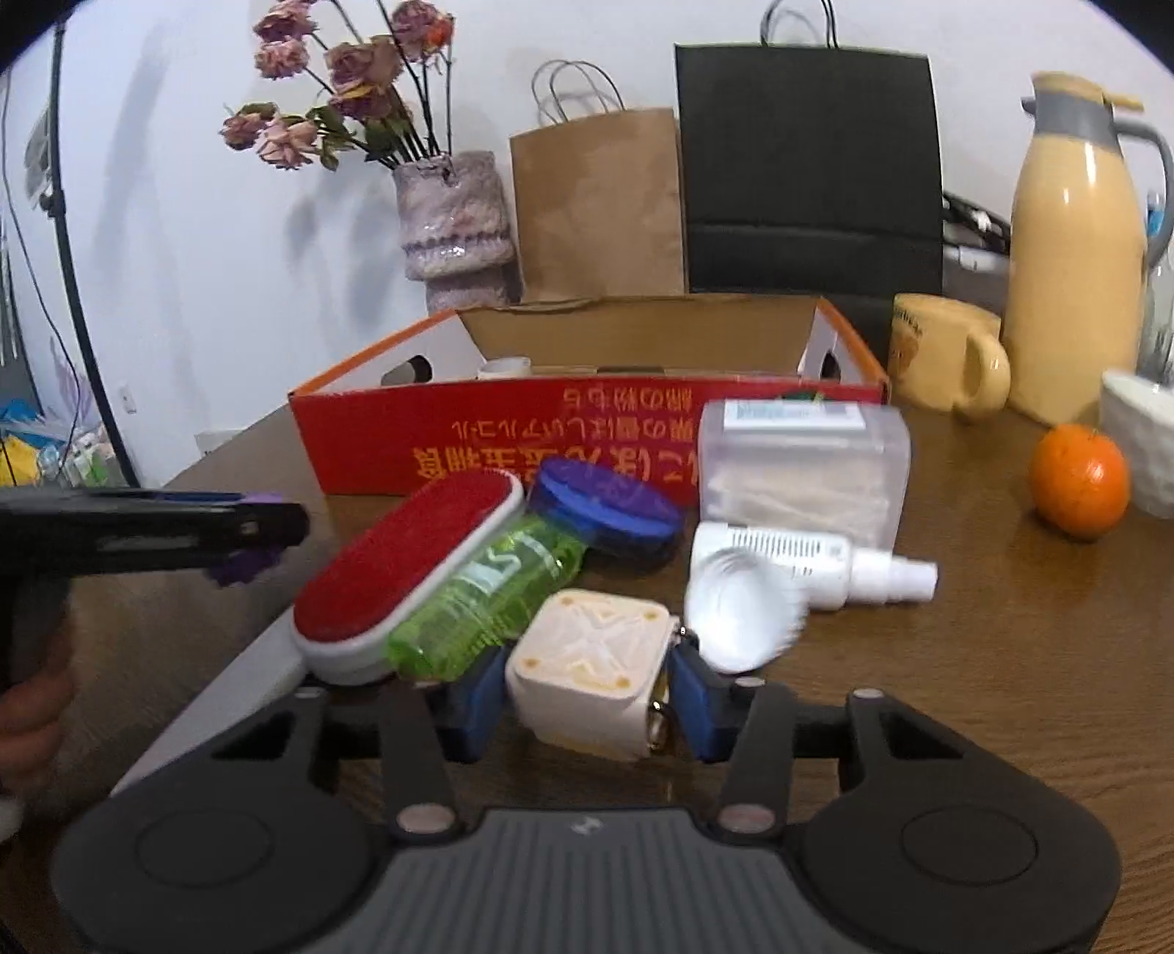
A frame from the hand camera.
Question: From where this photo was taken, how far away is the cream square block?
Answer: about 13.4 cm

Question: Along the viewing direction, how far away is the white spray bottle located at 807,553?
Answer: about 18.8 cm

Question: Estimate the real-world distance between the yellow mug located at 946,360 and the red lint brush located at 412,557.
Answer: about 38.5 cm

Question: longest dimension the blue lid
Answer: about 6.1 cm

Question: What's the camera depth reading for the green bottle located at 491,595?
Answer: about 18.2 cm

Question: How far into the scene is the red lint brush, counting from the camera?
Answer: about 20.8 cm

